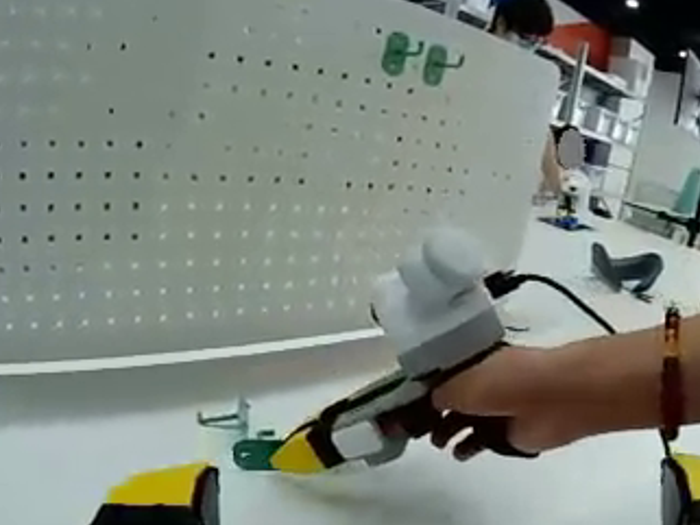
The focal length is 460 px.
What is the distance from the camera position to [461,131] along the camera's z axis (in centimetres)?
50.1

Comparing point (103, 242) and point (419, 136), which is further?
point (419, 136)

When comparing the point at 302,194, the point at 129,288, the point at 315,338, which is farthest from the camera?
the point at 315,338

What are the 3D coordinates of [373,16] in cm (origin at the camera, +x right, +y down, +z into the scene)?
(1.5, -23.6, 39.8)

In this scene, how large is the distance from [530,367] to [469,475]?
145mm

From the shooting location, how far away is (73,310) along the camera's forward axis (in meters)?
0.359

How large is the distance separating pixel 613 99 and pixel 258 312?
4.897 m

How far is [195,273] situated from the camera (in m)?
0.409

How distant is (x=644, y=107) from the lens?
14.087ft

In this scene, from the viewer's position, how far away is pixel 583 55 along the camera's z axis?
10.410 ft

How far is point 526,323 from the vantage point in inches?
24.83

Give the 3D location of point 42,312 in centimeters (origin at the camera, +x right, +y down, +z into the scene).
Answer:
(-27.8, 4.5, 34.3)

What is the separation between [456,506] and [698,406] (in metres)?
0.184

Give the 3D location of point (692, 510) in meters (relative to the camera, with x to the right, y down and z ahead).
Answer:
(0.067, 0.053, 0.065)

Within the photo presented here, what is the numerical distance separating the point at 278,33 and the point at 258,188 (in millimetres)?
140

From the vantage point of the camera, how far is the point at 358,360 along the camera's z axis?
485 millimetres

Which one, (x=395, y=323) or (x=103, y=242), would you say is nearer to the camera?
(x=395, y=323)

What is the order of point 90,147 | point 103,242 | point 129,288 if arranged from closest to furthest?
1. point 90,147
2. point 103,242
3. point 129,288

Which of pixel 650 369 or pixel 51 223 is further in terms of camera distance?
pixel 51 223

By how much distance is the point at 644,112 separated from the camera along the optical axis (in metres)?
4.308

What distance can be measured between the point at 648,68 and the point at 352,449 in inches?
216.28

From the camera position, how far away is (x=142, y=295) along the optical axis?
390mm

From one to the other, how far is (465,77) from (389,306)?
0.329 m
